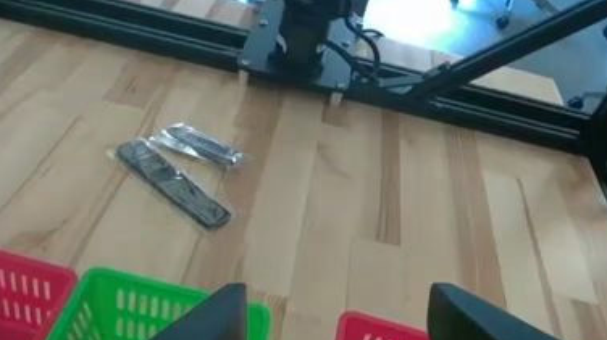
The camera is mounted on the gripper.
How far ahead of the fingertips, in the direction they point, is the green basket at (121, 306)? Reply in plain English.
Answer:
Looking down the gripper's axis, the fingertips are behind the green basket by 18.6 centimeters.
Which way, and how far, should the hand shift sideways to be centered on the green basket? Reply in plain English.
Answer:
The TCP must translate sideways to align with the green basket, by 12.0 centimeters left.
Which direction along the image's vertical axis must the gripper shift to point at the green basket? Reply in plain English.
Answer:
For the jaws to point directly at the green basket, the camera frame direction is down.
